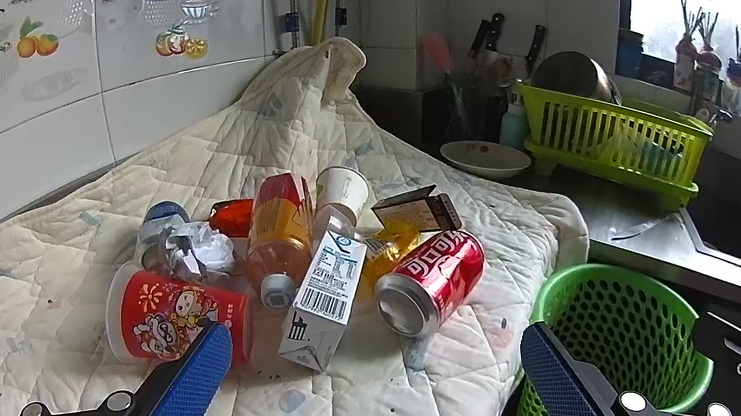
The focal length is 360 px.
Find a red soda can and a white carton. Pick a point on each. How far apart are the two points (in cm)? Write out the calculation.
Red soda can: at (436, 277), depth ≈ 28.7 cm
White carton: at (316, 319), depth ≈ 24.5 cm
Offset across the image ≈ 9.4 cm
Depth offset = 28.7 - 24.5 = 4.2 cm
Distance = √(offset across the image² + depth offset²) = √(9.4² + 4.2²) = 10.3 cm
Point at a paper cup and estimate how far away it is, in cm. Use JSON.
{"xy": [155, 316], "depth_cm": 23.3}
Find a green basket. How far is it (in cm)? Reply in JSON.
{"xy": [617, 319], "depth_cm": 45.8}
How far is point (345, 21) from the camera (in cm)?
69.6
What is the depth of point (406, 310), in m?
0.286
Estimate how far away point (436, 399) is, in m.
0.251
